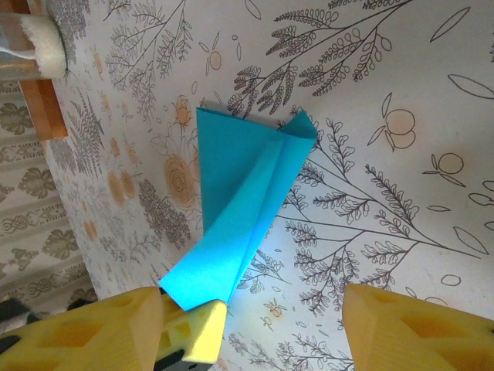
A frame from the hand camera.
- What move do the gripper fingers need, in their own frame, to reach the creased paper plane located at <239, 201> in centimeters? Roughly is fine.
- Should be 1 centimeter left, 0 centimeters up and 6 centimeters forward.
